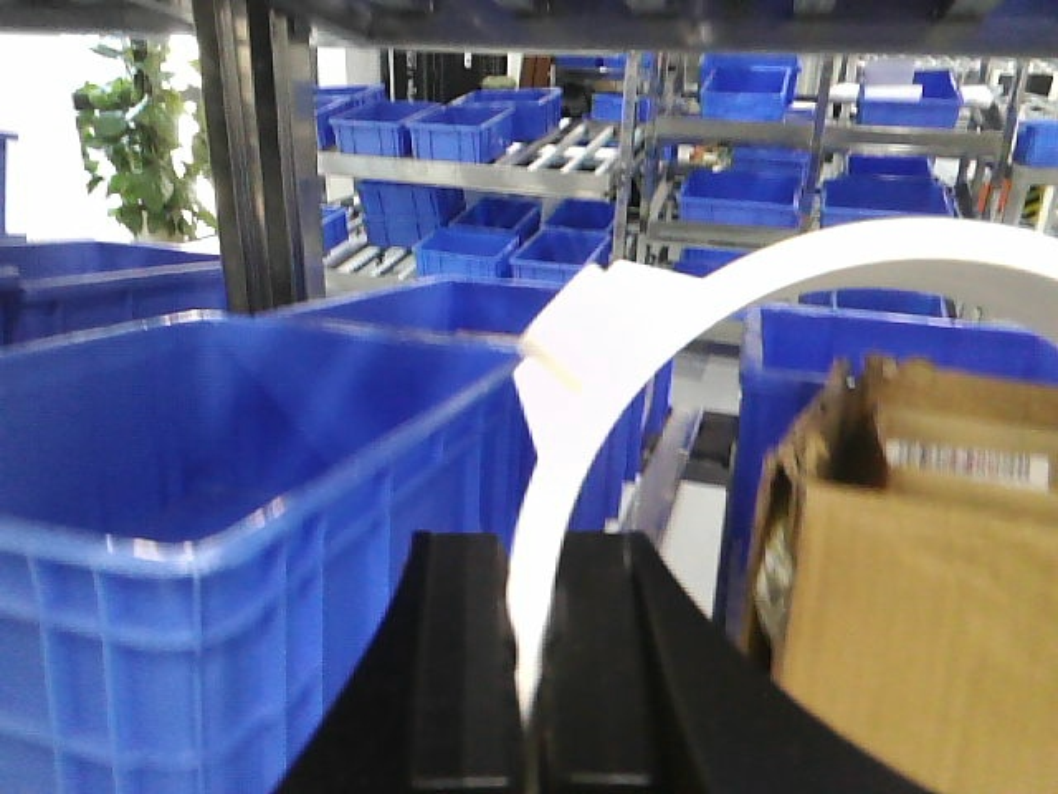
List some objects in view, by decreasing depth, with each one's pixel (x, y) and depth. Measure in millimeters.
- blue plastic crate: [789, 353], 1043 mm
- large blue plastic bin: [63, 286], 825 mm
- blue plastic crate: [205, 526], 669 mm
- cardboard box: [913, 612], 321 mm

